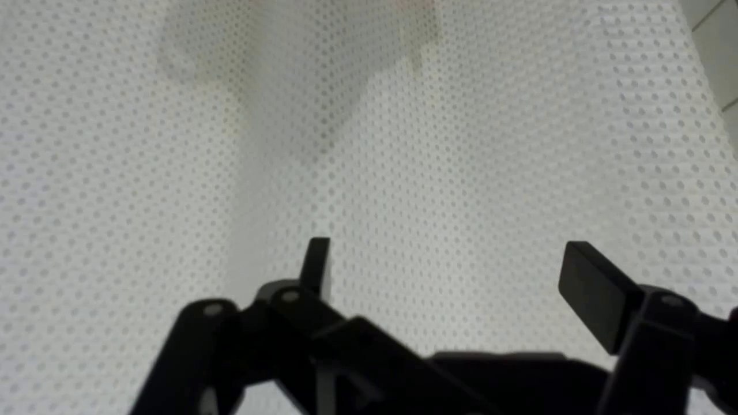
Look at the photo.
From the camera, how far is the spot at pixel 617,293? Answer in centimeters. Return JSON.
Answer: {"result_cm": 12.6}
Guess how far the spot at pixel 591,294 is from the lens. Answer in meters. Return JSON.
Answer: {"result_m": 0.139}
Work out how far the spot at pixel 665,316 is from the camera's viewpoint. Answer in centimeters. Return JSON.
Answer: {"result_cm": 10.7}
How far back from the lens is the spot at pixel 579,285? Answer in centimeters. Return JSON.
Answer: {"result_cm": 14.6}
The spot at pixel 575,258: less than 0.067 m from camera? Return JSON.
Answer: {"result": false}
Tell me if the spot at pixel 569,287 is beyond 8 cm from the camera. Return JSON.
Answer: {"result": true}
